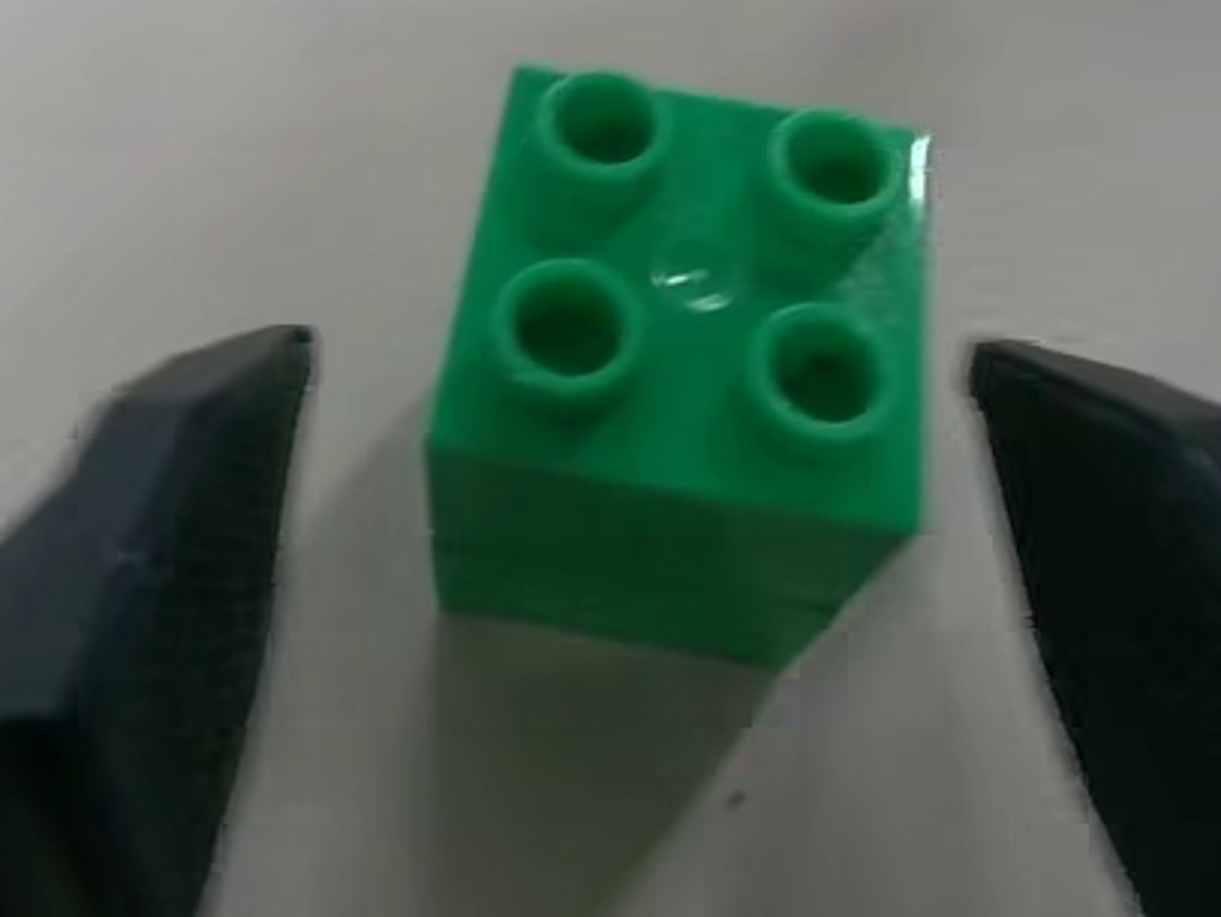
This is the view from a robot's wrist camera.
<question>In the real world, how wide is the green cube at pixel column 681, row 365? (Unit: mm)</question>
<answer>Just about 33 millimetres.</answer>
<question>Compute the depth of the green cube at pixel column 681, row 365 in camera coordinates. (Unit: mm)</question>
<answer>85 millimetres or so.</answer>
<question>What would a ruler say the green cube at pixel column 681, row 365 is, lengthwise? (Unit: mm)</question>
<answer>Around 48 millimetres, longest side.</answer>
